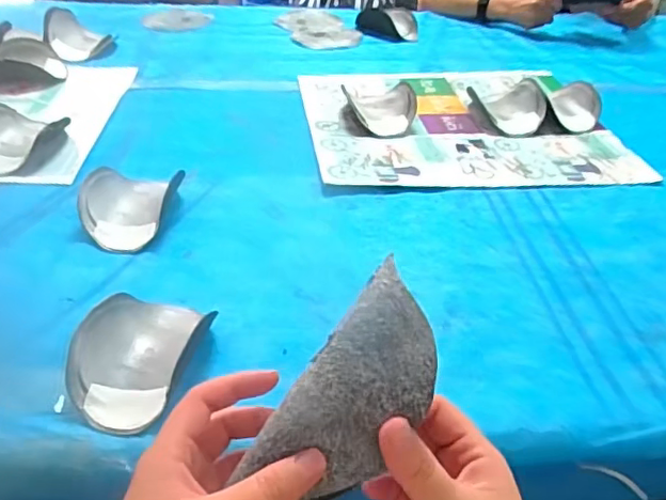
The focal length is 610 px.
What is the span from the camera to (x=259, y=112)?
95.6cm

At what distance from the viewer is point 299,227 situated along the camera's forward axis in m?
0.716

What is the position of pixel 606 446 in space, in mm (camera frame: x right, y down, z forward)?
(221, 158, 490)

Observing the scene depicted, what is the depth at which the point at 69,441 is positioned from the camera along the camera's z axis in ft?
1.510

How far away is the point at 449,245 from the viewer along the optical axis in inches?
26.93

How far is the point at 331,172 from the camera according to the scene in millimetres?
789

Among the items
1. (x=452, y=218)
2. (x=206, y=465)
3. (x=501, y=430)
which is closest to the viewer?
(x=206, y=465)

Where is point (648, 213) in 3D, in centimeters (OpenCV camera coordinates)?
(39.1, -4.6, 75.4)

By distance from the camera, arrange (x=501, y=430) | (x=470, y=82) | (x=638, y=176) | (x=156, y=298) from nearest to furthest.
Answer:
1. (x=501, y=430)
2. (x=156, y=298)
3. (x=638, y=176)
4. (x=470, y=82)

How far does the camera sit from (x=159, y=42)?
4.016ft

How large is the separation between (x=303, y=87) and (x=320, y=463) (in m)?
0.827

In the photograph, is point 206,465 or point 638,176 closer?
point 206,465

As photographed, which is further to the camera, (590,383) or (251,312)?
(251,312)

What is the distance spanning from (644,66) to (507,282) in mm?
781

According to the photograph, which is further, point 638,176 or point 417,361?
point 638,176

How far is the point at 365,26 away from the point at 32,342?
0.977 metres

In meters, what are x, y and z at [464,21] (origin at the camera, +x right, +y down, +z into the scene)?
(0.303, -0.523, 1.396)

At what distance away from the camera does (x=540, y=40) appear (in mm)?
1310

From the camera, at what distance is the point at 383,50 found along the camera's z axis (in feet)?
4.026

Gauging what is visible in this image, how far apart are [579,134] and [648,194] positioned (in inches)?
7.12

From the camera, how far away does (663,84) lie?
1116 millimetres

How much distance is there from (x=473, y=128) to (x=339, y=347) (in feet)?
2.319

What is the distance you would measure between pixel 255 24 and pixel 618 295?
991mm
